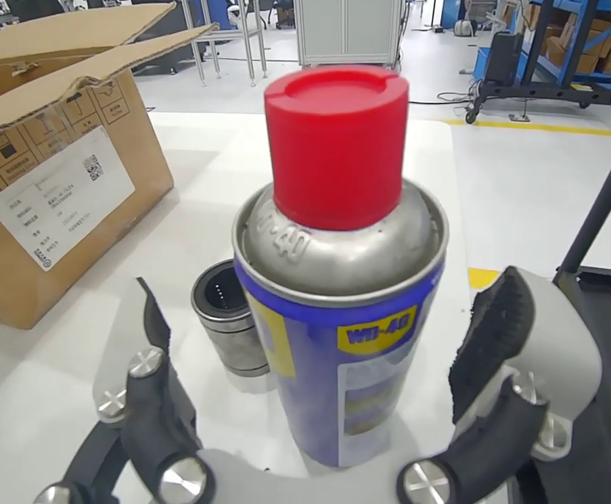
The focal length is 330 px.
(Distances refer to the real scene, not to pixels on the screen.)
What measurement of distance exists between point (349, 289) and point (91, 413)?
0.765 feet

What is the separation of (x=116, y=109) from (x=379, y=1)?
339.9 cm

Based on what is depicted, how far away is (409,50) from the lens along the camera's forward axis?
12.772 ft

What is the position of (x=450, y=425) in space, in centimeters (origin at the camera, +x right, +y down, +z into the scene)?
(8.9, 10.9, 19.1)

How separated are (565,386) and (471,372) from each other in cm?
2.2

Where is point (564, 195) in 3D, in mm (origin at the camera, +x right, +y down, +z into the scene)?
(1195, -264, 1418)

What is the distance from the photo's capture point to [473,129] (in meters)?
2.009

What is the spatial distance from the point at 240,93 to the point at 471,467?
138.42 inches

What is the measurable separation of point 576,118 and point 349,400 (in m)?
2.779

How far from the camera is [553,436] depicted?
65mm

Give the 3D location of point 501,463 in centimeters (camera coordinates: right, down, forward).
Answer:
(3.9, 4.2, 5.9)

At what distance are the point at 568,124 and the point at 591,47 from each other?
2.707 feet

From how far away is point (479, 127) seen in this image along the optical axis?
2028mm

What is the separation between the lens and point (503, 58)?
2.035 metres

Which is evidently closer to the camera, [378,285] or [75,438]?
[378,285]

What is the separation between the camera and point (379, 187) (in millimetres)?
77

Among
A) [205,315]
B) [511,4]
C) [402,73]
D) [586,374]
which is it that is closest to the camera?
[586,374]

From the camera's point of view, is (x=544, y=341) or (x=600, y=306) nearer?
(x=544, y=341)

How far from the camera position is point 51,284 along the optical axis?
287 millimetres

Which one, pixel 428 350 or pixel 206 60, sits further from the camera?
pixel 206 60

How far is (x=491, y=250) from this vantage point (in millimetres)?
1191

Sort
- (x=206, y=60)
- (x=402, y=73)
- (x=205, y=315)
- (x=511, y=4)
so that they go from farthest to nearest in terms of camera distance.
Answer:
(x=206, y=60) → (x=402, y=73) → (x=511, y=4) → (x=205, y=315)

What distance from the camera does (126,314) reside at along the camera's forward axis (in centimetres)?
9.5
